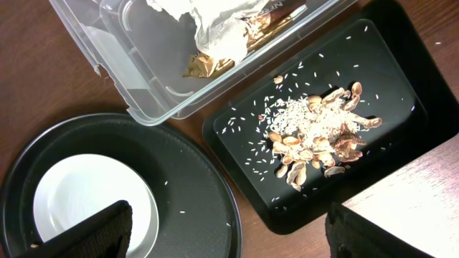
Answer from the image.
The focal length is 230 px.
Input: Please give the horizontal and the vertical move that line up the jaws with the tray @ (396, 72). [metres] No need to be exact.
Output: Right by 0.22 meters, up by 0.01 meters.
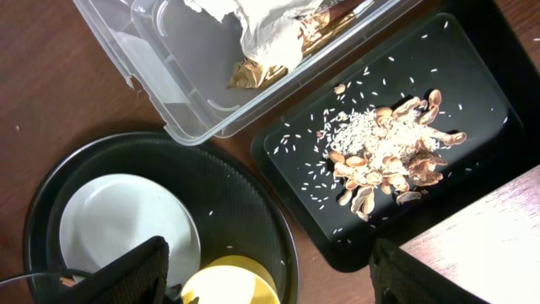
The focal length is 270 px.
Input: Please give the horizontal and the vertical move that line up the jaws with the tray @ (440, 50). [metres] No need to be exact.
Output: Right by 0.19 meters, up by 0.05 meters.
